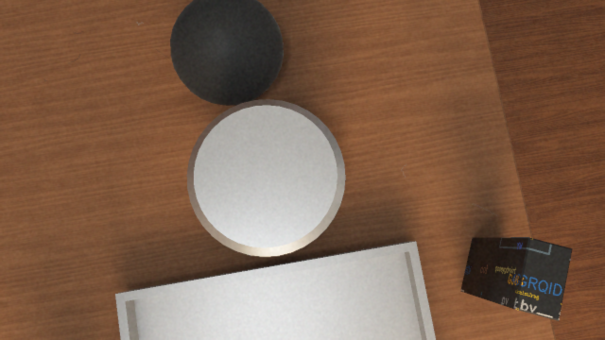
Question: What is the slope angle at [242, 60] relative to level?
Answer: 37°

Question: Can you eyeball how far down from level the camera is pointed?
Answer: 82°

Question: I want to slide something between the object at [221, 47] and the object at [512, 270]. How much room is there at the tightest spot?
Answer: 16.4 centimeters

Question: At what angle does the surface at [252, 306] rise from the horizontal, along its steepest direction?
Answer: 0°

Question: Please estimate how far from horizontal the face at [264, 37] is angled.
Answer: 47°

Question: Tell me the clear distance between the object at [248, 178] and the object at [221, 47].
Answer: 2.2 centimeters

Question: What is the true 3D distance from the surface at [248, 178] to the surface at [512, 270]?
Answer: 14.5 centimeters

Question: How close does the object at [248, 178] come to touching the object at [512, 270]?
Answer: 9.6 centimeters

